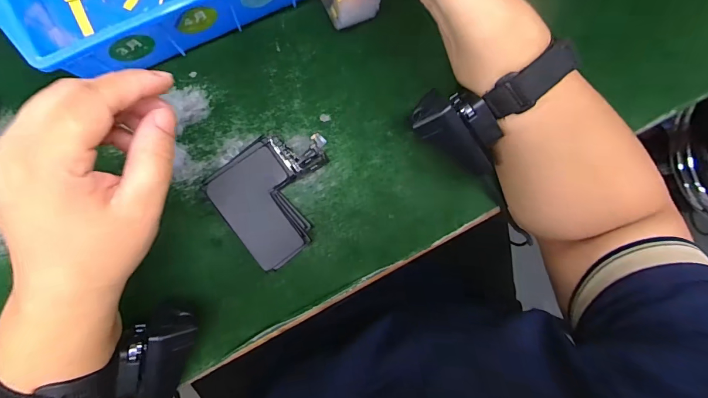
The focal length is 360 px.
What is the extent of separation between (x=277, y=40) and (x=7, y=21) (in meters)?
0.162

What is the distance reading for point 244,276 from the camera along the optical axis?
0.276m

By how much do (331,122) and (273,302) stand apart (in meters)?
0.151

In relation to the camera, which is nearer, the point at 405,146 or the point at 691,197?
the point at 405,146

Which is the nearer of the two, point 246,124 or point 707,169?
point 246,124

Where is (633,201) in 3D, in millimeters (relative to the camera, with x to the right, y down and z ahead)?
(194, 2, 248)

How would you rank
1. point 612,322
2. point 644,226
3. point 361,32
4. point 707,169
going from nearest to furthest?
point 612,322, point 644,226, point 361,32, point 707,169

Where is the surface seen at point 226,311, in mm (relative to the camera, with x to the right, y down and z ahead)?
(-98, 86, 273)

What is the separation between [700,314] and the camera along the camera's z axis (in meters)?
0.208

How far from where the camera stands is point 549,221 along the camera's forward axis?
27.9 centimetres

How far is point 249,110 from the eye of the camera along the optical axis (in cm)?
28.2

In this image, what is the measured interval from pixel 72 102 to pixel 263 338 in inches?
7.90

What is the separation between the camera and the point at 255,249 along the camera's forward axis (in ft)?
0.830

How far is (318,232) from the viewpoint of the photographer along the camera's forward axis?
285 millimetres

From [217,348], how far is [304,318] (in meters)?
0.068

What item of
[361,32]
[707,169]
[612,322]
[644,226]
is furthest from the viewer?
[707,169]

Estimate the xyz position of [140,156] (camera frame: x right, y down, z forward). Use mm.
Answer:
(-103, -21, 172)

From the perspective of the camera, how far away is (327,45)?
0.961 feet

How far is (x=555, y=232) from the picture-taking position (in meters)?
0.279

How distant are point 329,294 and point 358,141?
0.125m

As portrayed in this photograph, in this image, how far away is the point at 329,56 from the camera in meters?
0.293

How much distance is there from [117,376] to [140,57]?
20.9cm

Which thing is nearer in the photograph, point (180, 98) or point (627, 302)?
point (627, 302)
